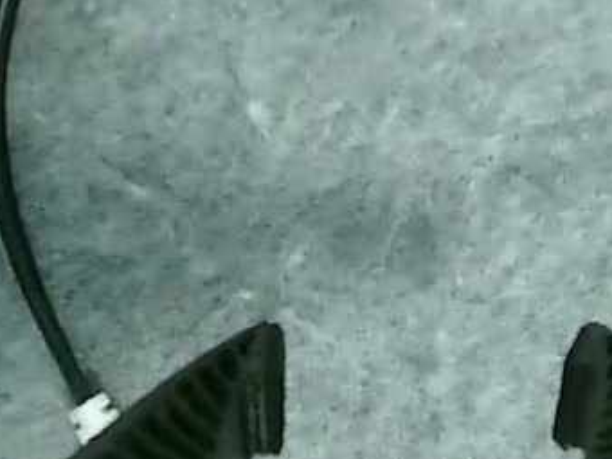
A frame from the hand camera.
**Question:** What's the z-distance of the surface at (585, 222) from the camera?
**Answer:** The depth is 15.0cm.

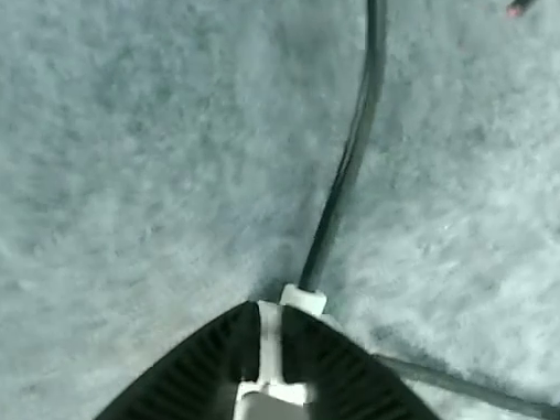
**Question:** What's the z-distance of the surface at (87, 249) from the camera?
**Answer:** The depth is 12.7cm.

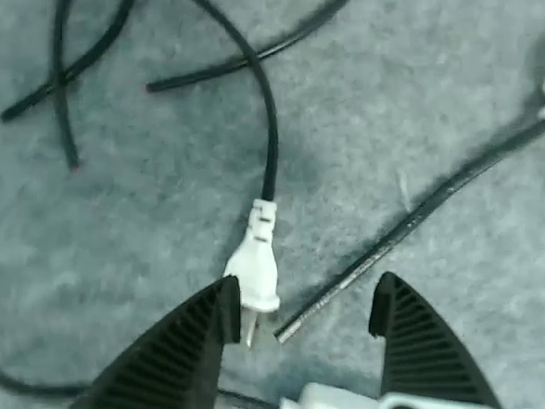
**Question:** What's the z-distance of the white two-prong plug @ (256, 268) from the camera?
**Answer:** The depth is 15.7cm.

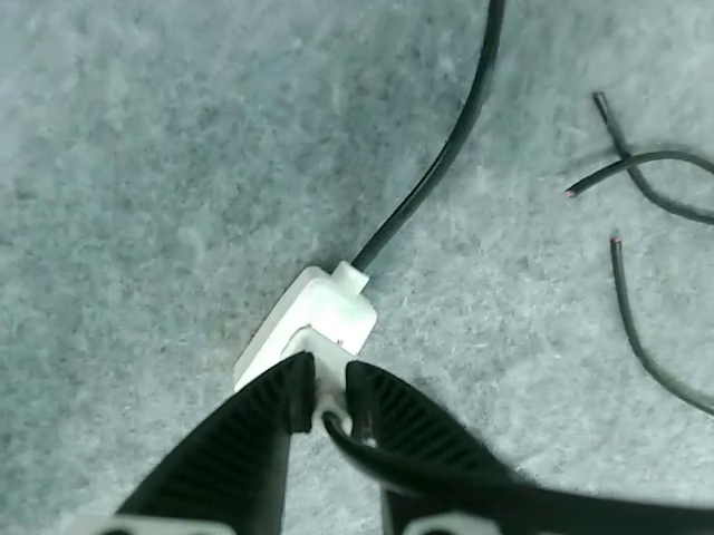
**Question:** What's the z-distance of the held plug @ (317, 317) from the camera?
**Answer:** The depth is 16.3cm.

